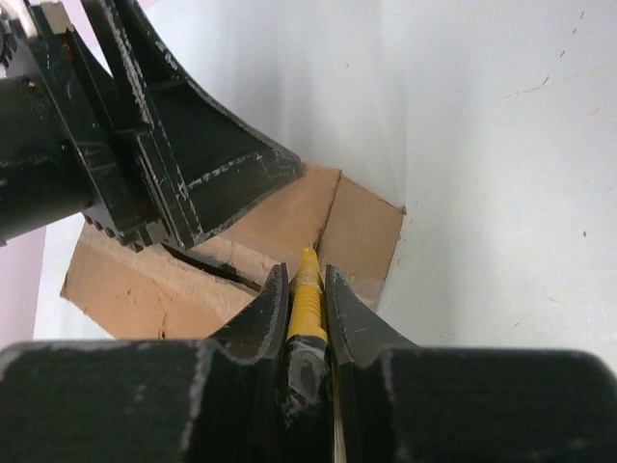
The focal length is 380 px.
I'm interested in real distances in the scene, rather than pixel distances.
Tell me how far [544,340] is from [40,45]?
273 millimetres

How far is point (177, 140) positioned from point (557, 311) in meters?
0.225

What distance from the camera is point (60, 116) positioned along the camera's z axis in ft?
0.398

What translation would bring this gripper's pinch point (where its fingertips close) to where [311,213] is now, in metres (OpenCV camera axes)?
(0.001, -0.028, 0.061)

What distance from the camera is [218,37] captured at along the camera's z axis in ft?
1.486

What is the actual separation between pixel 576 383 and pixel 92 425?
4.2 cm

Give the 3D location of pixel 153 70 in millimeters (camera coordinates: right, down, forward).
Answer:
(-59, -60, 138)

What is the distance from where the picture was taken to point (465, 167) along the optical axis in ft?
0.866

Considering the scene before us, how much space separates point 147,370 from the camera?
3.4cm

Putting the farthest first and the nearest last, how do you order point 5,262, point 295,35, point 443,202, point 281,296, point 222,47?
1. point 5,262
2. point 222,47
3. point 295,35
4. point 443,202
5. point 281,296

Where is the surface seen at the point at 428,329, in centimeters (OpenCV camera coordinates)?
(8.0, 6.6, 26.0)

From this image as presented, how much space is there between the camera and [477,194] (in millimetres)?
256

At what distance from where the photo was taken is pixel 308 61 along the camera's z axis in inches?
14.39

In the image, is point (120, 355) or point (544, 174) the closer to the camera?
point (120, 355)

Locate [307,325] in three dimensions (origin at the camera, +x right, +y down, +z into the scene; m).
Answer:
(-0.001, 0.023, 0.095)

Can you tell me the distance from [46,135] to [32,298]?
652 mm

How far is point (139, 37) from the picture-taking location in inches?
5.05

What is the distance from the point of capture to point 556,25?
24.4 centimetres

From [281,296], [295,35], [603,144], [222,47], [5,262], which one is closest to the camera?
[281,296]

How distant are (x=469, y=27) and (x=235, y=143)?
0.217 m

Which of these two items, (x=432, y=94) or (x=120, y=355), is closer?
(x=120, y=355)

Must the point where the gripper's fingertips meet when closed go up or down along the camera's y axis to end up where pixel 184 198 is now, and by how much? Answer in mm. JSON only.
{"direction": "up", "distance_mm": 31}

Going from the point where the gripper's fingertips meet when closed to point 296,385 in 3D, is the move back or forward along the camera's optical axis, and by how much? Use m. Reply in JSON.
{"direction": "back", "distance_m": 0.070}

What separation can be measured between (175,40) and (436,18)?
36.3cm

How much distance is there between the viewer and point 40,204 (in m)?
0.135

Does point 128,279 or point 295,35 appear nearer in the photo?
point 128,279

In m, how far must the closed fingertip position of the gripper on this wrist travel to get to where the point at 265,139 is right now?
0.075
